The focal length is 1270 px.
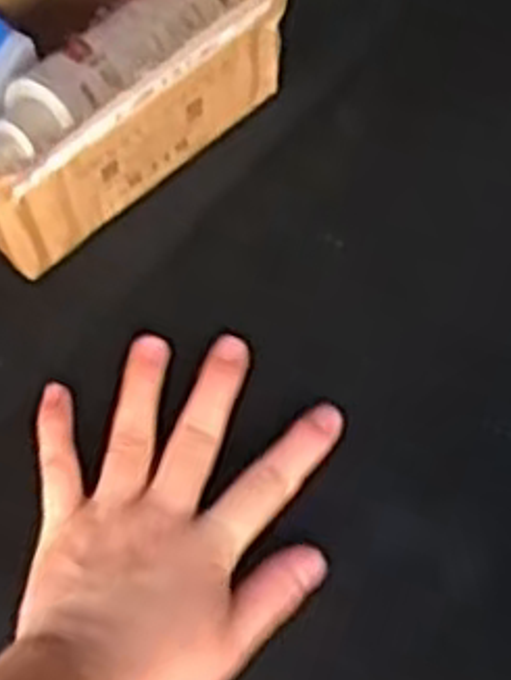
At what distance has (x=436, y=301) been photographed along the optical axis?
0.57 metres

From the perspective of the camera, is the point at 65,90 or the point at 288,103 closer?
the point at 65,90

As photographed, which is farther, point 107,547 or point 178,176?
point 178,176

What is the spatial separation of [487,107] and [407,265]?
0.256 feet

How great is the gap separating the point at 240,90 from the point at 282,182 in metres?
0.05

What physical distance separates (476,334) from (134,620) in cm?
19.7

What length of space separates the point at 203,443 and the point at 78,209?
0.12m

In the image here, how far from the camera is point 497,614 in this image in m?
0.55

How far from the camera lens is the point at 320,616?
542mm

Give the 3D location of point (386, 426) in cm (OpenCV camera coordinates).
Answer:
(5.8, 3.9, 56.2)

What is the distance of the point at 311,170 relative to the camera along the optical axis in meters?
0.59

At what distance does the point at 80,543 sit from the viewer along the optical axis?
52.7cm

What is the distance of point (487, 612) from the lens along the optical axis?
0.55 metres

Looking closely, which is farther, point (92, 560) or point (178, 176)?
point (178, 176)

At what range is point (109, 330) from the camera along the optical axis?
57.1 cm

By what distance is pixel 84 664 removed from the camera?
0.48 metres

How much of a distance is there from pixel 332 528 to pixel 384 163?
167 millimetres

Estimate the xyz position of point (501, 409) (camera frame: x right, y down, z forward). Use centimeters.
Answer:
(10.8, 3.1, 56.0)

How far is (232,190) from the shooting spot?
588 millimetres

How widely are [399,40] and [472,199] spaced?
8.0 cm

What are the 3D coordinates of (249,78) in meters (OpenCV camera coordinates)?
(-0.003, -0.115, 0.571)
